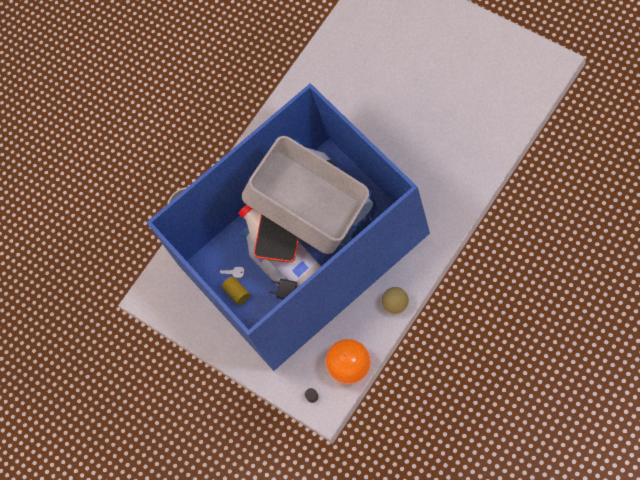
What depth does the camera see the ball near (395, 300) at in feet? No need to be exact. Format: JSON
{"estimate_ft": 9}

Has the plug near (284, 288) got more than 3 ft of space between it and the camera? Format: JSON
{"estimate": true}

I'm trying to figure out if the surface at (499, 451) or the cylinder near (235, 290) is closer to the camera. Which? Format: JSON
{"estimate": "cylinder near (235, 290)"}

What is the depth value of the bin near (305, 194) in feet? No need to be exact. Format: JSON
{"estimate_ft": 8}

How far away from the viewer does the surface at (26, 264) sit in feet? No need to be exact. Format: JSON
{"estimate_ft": 12}

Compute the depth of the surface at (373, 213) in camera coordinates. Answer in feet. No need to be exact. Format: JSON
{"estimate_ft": 9}

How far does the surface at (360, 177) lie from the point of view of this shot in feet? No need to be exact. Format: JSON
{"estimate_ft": 9}

